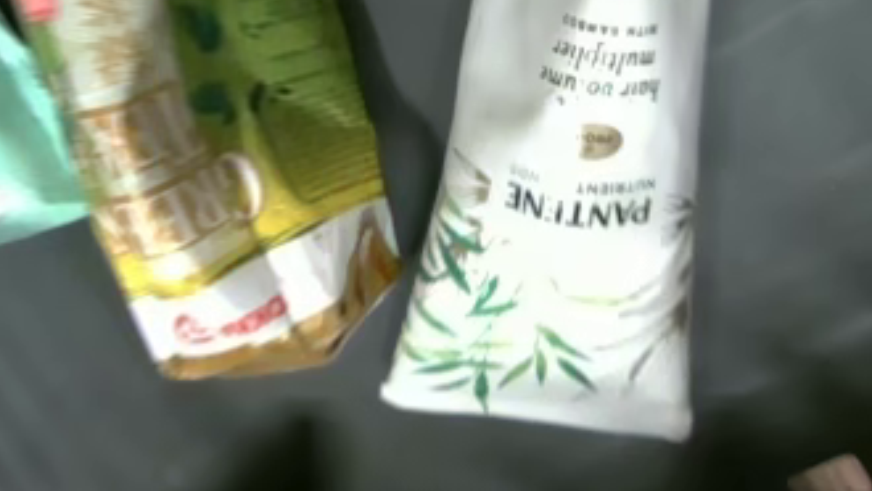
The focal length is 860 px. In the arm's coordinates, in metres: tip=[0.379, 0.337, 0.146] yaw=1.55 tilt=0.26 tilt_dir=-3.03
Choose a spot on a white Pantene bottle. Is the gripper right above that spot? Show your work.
White Pantene bottle: at (553, 283)
Spot straight below the gripper: (505, 215)
Error right in the image ~ 0.010 m
Error up in the image ~ -0.016 m
Image right, in the arm's axes = (cos(yaw), sin(yaw)) = (cos(1.55), sin(1.55)) = (0.021, 1.000)
Image up, in the arm's axes = (-sin(yaw), cos(yaw)) = (-1.000, 0.021)
Move = error right * image right + error up * image up = 0.010 * (0.021, 1.000) + (-0.016) * (-1.000, 0.021) = (0.016, 0.010) m
New position = tip + move = (0.379, 0.337) + (0.016, 0.010) = (0.395, 0.347) m
Length of the move = sqrt(0.016**2 + 0.010**2) = 0.019 m
Lined up (within 0.02 m)? 0.019 < 0.02, so yes
